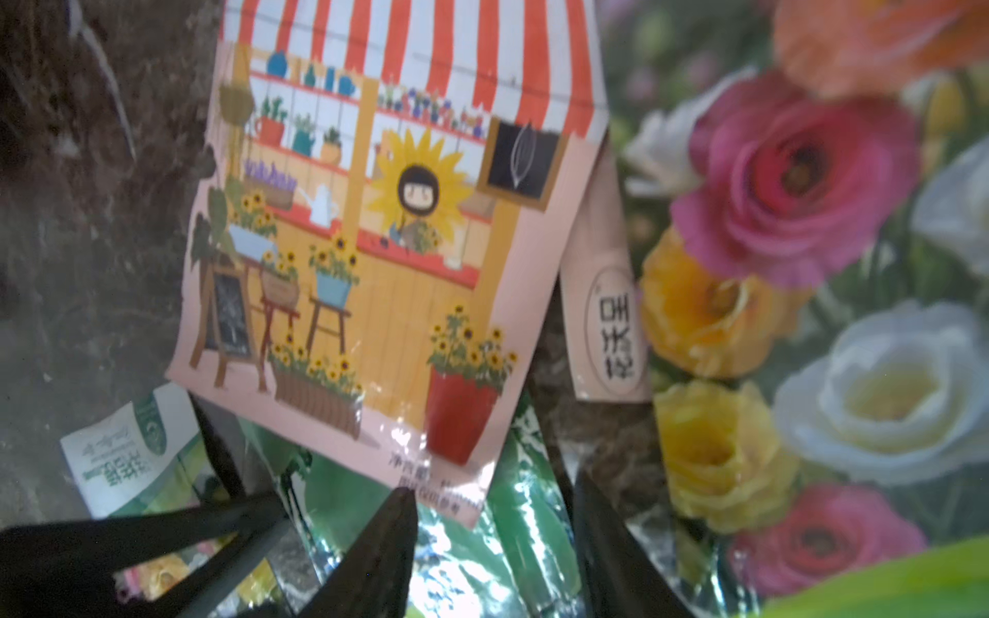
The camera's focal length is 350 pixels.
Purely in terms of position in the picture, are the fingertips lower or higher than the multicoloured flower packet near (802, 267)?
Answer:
lower
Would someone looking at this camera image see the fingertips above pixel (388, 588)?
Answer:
yes
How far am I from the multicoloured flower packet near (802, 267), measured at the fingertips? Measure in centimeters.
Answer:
around 8.6 centimeters
